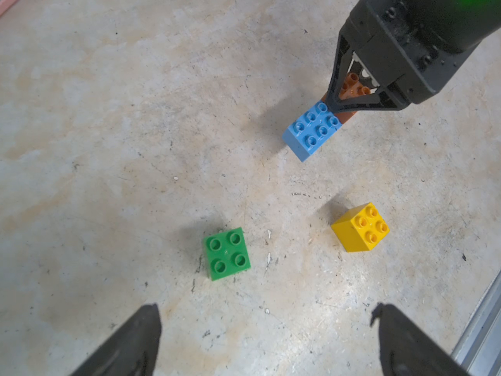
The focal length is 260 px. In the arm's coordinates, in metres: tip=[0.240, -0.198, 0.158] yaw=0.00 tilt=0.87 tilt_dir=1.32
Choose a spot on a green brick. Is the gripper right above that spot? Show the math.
Green brick: at (226, 253)
Where the gripper would land: (214, 288)
Offset right in the image ~ 0.004 m
Offset up in the image ~ 0.025 m
Image right, in the arm's axes = (cos(yaw), sin(yaw)) = (cos(0.00), sin(0.00)) = (1.000, 0.000)
Image up, in the arm's axes = (-sin(yaw), cos(yaw)) = (0.000, 1.000)
Move = offset right * image right + offset up * image up = 0.004 * (1.000, 0.000) + 0.025 * (0.000, 1.000) = (0.004, 0.025) m
New position = tip + move = (0.240, -0.198) + (0.004, 0.025) = (0.244, -0.173) m
Distance to move = sqrt(0.004**2 + 0.025**2) = 0.025 m
Lined up (within 0.02 m)? 0.025 >= 0.02, so no
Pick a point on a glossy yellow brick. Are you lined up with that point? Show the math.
Glossy yellow brick: at (361, 229)
Where the gripper would land: (214, 288)
Offset right in the image ~ 0.128 m
Offset up in the image ~ 0.047 m
Image right, in the arm's axes = (cos(yaw), sin(yaw)) = (cos(0.00), sin(0.00)) = (1.000, 0.000)
Image up, in the arm's axes = (-sin(yaw), cos(yaw)) = (0.000, 1.000)
Move = offset right * image right + offset up * image up = 0.128 * (1.000, 0.000) + 0.047 * (0.000, 1.000) = (0.128, 0.047) m
New position = tip + move = (0.240, -0.198) + (0.128, 0.047) = (0.368, -0.151) m
Distance to move = sqrt(0.128**2 + 0.047**2) = 0.136 m
Lined up (within 0.02 m)? 0.136 >= 0.02, so no
